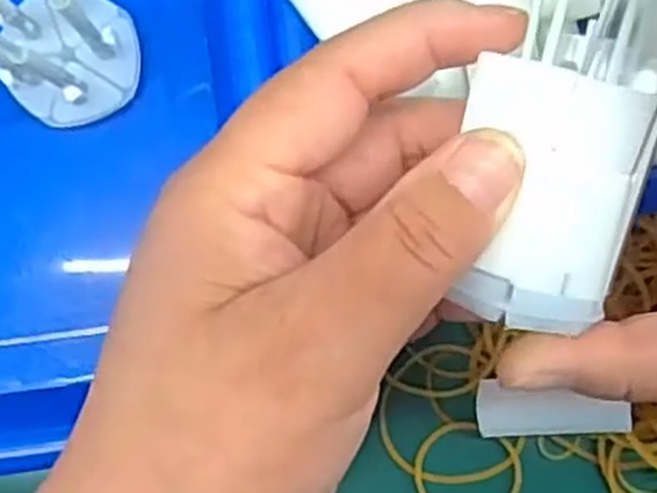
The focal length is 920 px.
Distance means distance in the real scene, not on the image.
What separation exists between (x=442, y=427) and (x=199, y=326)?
12.4cm

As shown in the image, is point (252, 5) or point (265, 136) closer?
point (265, 136)

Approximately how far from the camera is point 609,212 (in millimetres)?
187

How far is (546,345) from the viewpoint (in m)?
0.195

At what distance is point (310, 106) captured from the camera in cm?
19.3

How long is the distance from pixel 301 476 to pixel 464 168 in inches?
2.70

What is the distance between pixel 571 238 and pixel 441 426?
11.1 cm

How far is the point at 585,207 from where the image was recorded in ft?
0.607

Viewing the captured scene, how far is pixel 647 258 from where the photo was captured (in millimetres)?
264

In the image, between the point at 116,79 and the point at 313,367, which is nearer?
the point at 313,367

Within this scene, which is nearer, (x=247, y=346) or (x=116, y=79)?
(x=247, y=346)

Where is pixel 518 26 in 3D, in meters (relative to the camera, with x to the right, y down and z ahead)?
(0.042, -0.048, 0.199)

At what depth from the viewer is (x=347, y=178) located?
8.53 inches

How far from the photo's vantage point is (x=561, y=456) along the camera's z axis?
0.281 meters

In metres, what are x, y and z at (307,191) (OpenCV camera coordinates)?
(-0.004, -0.012, 0.199)

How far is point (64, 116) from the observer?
0.921ft

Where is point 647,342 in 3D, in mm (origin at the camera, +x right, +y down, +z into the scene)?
(69, 21, 192)

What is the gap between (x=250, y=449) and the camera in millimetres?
175

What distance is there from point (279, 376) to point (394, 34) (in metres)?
0.076

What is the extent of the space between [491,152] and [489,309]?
0.034 meters
